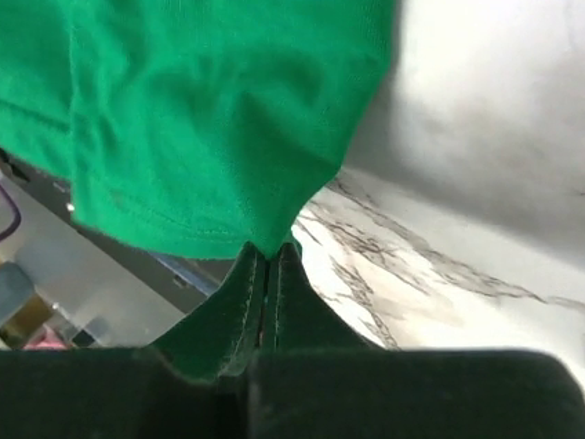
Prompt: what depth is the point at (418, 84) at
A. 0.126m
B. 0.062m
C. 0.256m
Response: A

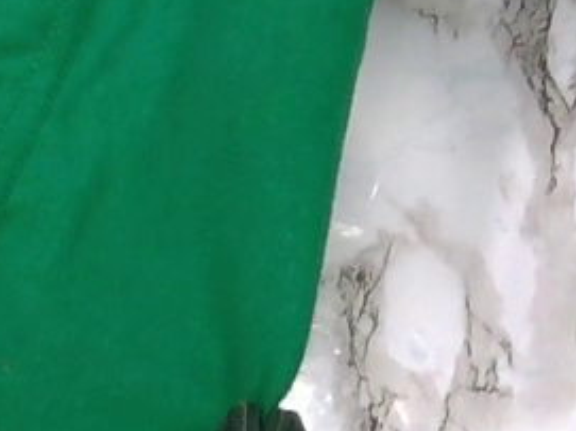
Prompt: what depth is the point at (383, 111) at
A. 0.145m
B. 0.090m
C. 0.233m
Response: C

